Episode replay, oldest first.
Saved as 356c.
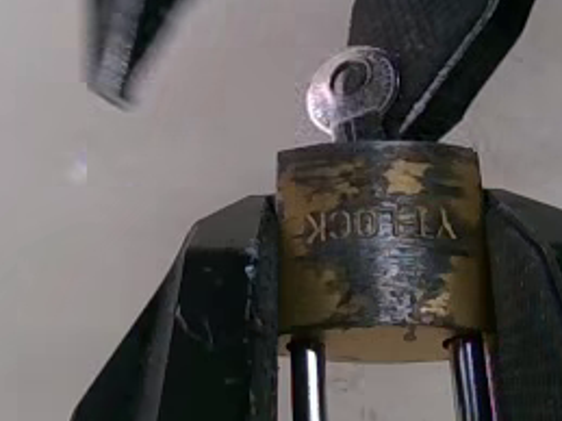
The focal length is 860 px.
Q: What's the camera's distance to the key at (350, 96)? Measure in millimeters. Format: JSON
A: {"answer_mm": 108}
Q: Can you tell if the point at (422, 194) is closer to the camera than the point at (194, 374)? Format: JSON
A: {"answer": false}
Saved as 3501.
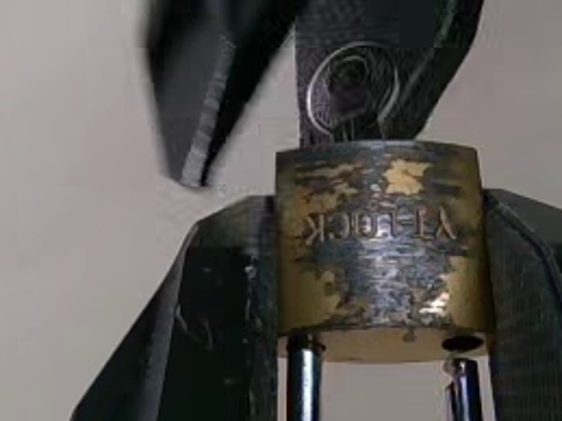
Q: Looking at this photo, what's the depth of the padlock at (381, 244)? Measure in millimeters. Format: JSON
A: {"answer_mm": 92}
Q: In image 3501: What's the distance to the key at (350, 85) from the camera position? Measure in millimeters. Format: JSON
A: {"answer_mm": 110}
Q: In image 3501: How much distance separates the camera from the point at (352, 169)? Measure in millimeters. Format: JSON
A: {"answer_mm": 94}
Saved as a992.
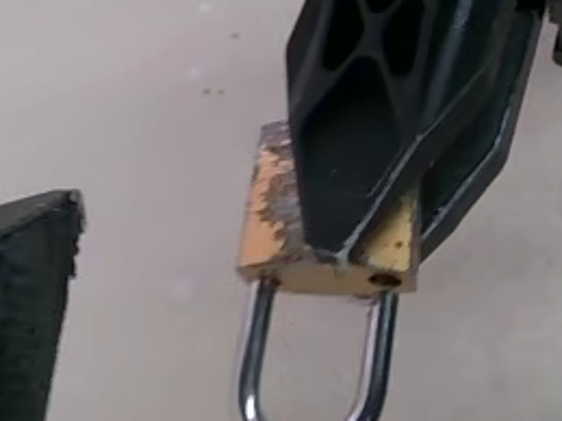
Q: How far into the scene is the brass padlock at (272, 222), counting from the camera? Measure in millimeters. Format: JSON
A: {"answer_mm": 112}
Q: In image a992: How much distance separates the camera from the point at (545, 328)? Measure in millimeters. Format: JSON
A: {"answer_mm": 230}
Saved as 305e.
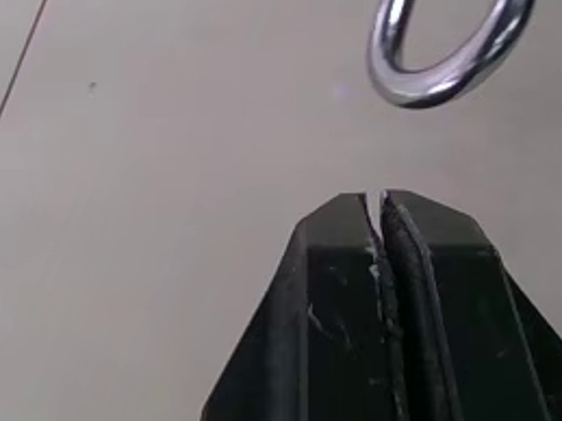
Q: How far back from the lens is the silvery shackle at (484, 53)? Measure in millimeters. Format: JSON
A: {"answer_mm": 96}
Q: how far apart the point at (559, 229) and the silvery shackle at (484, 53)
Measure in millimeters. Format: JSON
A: {"answer_mm": 105}
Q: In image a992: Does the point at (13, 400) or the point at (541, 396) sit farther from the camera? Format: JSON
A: {"answer": "point at (541, 396)"}
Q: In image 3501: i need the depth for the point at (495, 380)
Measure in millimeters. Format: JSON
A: {"answer_mm": 93}
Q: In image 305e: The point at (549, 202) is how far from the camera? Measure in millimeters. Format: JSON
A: {"answer_mm": 194}
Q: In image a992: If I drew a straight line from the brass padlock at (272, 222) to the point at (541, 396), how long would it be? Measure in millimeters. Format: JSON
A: {"answer_mm": 136}
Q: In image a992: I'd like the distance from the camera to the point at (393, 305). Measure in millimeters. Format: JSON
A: {"answer_mm": 120}
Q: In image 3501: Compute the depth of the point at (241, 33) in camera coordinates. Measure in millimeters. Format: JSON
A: {"answer_mm": 95}
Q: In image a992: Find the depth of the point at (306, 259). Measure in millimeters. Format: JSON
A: {"answer_mm": 106}
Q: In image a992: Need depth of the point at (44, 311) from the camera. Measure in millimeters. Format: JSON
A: {"answer_mm": 89}
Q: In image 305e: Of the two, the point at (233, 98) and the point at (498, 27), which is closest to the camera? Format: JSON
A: {"answer": "point at (498, 27)"}
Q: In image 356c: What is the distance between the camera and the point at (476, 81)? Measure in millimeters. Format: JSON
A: {"answer_mm": 106}
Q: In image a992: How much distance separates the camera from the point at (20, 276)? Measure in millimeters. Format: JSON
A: {"answer_mm": 83}
